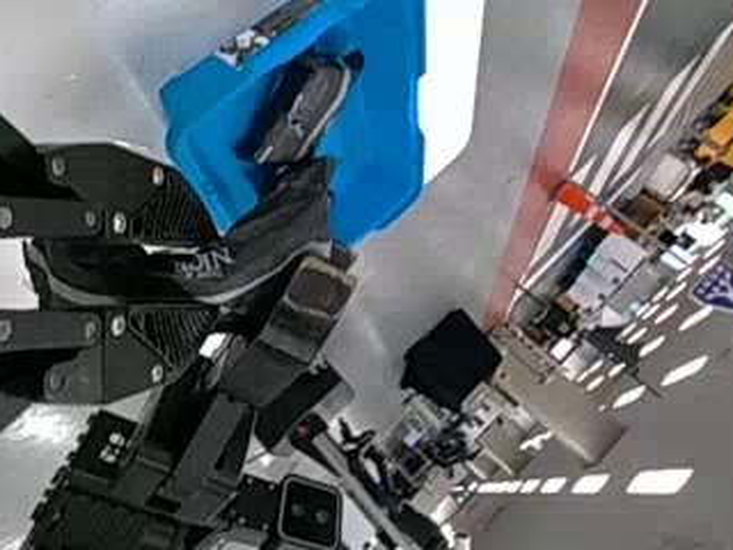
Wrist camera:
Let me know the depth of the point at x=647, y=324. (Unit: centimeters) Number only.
725.0
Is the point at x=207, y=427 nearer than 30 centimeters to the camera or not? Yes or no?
Yes.
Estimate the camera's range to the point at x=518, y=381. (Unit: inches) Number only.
266.0
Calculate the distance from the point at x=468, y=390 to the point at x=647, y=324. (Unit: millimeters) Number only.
4040
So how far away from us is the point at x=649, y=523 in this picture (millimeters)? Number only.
4169
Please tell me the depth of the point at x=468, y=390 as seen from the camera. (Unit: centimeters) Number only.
478.3
